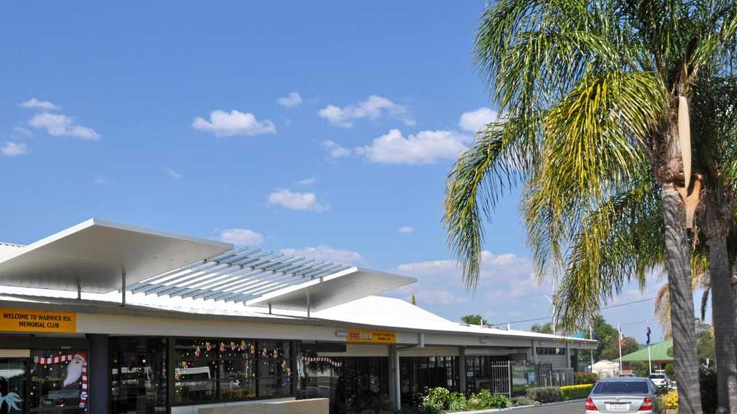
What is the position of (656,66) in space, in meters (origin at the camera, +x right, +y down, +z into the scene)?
(4.30, -2.08, 11.98)

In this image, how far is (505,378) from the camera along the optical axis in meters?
39.2

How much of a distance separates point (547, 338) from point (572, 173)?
117 ft

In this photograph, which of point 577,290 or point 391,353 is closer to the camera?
point 577,290

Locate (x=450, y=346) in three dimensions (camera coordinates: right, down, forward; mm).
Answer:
(3680, 6232, 35810)

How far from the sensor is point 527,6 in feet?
39.4

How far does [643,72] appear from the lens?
1100 cm

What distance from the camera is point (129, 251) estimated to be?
56.9 feet

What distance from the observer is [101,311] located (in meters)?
17.1

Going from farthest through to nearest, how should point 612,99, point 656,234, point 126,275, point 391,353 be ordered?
point 391,353, point 126,275, point 656,234, point 612,99

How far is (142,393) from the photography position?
2062 cm

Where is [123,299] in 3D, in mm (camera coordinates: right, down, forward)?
(-5513, 2083, 18174)

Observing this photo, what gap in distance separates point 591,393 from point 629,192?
24.5ft

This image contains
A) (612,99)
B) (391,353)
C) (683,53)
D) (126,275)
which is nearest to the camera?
(612,99)

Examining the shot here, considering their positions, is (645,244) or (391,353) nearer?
(645,244)

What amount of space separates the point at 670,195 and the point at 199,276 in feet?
47.9

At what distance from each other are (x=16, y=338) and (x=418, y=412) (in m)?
16.5

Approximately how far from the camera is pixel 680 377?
11136 mm

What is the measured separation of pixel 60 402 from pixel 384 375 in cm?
1508

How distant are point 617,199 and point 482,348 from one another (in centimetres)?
2424

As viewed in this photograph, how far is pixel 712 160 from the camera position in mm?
13242

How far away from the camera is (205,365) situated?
21798 mm

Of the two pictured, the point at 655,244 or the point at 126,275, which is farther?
the point at 126,275
